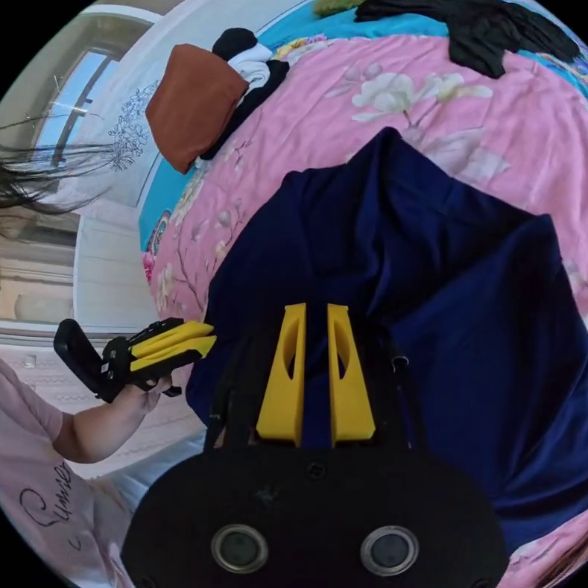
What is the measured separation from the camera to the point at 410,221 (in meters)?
0.124

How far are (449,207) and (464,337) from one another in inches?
3.60

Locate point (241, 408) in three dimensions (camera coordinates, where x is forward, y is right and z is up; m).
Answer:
(0.064, -0.019, -0.039)

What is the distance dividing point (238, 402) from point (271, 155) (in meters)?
0.281

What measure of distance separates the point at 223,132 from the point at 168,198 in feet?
1.042

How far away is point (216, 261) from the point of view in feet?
0.926

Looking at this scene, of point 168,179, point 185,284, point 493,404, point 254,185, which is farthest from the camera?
point 168,179

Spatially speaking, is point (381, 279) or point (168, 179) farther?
point (168, 179)

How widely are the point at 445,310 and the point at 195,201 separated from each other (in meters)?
0.450

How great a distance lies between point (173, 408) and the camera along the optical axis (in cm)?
113.8

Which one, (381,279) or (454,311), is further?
(381,279)

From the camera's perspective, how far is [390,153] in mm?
115

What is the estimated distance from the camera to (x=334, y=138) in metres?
0.186

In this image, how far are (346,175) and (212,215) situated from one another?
0.801ft

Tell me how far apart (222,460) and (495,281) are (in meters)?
0.162

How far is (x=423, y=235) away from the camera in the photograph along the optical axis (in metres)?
0.121

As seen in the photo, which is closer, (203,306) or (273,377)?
(273,377)

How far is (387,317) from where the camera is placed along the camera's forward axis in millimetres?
130

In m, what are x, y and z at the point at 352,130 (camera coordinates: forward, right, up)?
(0.174, 0.055, 0.171)

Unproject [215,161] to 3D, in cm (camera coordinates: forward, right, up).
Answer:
(37.1, -16.7, 27.3)

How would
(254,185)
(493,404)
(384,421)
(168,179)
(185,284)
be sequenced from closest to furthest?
1. (384,421)
2. (493,404)
3. (254,185)
4. (185,284)
5. (168,179)

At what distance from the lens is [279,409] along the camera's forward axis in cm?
6.3

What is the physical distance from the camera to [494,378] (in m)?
0.085
